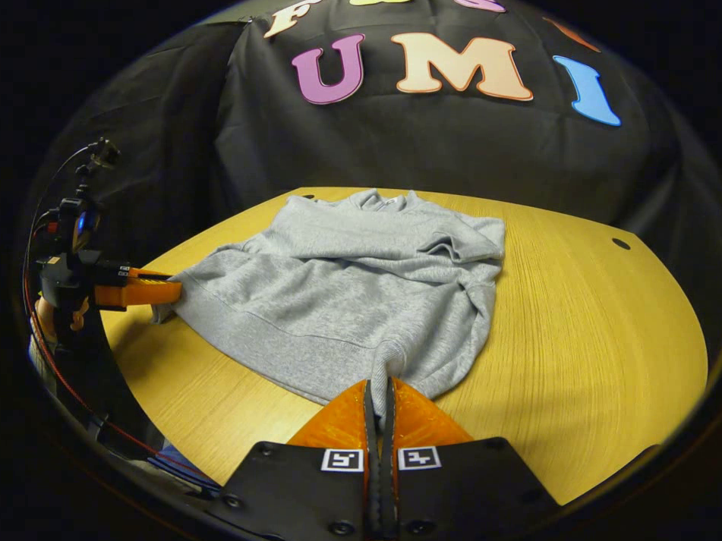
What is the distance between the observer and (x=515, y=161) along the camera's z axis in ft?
1.558

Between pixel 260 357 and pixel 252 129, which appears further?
pixel 252 129

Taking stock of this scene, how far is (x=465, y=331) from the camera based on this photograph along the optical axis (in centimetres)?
19.6

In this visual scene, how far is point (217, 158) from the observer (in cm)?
78.8

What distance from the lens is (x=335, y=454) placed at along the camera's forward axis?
0.190 ft

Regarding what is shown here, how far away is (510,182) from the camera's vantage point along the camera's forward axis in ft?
1.687

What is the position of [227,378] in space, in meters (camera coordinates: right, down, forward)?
(-0.125, 0.110, 0.178)

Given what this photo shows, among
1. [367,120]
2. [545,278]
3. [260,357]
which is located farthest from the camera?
[367,120]

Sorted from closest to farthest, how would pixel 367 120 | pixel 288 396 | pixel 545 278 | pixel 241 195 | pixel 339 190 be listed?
1. pixel 288 396
2. pixel 545 278
3. pixel 367 120
4. pixel 339 190
5. pixel 241 195

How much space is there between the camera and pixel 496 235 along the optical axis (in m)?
0.365

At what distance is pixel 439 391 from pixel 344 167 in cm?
73.4

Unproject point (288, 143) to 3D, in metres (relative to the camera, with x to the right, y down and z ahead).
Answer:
(-0.263, -0.511, 0.727)

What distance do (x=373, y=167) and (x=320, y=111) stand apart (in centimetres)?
28.6

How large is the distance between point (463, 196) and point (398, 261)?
1.452 ft

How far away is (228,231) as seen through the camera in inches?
19.64

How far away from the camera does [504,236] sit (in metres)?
0.368

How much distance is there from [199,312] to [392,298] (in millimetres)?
231

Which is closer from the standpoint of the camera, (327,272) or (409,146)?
(327,272)

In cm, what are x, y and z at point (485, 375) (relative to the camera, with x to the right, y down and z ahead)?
(10.0, 9.7, 16.3)

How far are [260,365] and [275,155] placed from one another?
861 millimetres

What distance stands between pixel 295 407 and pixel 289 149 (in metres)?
0.868

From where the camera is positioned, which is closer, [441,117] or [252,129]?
[441,117]

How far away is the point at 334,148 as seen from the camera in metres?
0.678
